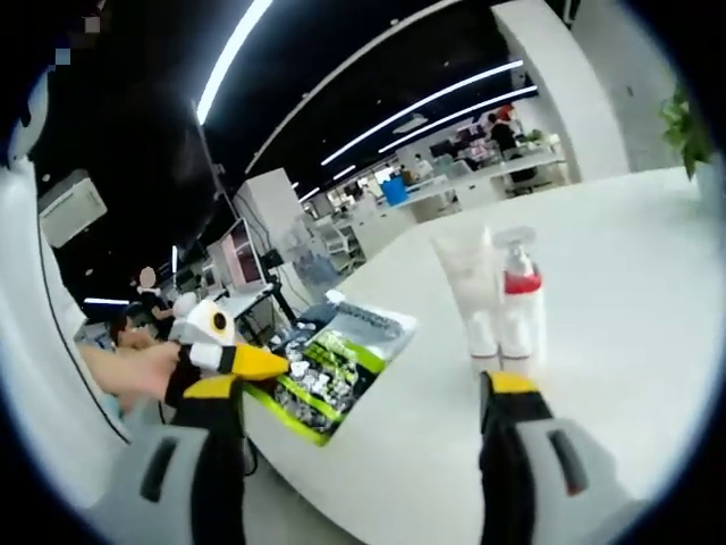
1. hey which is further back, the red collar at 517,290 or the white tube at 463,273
The white tube.
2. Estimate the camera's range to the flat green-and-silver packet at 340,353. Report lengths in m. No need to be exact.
Roughly 0.19 m.
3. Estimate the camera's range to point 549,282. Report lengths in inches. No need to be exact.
Roughly 13 in.
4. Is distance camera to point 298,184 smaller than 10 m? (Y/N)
Y.
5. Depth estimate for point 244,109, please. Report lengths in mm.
Roughly 2331 mm.
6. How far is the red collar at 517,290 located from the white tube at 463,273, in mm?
Roughly 57 mm.
